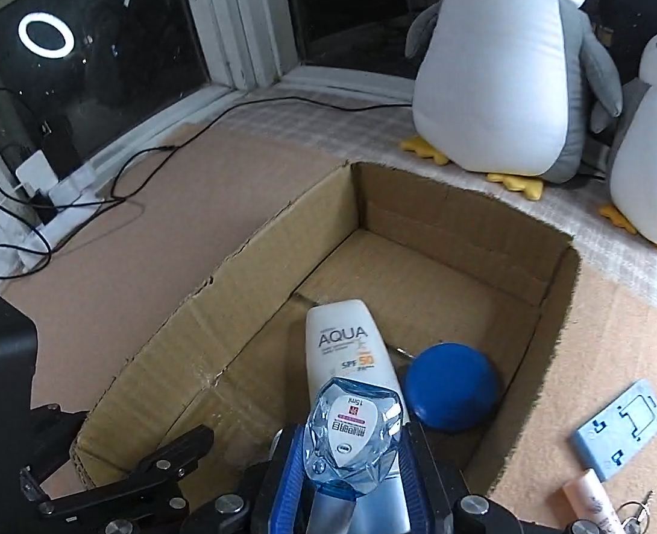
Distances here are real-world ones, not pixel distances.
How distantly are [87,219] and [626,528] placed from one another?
575mm

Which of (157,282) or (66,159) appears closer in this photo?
(157,282)

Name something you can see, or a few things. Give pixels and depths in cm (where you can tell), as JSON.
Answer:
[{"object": "cardboard box", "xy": [229, 305], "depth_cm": 21.3}, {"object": "small clear blue bottle", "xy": [349, 438]}, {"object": "pink tube", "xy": [597, 504], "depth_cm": 12.0}]

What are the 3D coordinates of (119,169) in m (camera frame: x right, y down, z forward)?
(-0.295, -0.151, 0.460)

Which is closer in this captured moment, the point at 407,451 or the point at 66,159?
the point at 407,451

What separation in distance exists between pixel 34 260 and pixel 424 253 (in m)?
0.437

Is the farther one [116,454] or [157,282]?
[157,282]

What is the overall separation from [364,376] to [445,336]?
2.55 inches

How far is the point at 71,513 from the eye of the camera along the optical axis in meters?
0.094

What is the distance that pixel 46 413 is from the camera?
5.98 inches

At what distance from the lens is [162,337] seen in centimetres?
17.9

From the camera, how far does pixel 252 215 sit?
0.330m

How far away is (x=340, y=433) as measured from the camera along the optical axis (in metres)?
0.109

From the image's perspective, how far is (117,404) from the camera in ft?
0.534

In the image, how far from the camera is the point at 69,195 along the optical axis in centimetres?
37.4

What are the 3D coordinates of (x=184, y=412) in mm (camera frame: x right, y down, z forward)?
(-90, 85, 204)

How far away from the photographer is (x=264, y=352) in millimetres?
228

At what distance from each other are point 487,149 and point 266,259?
0.716 feet
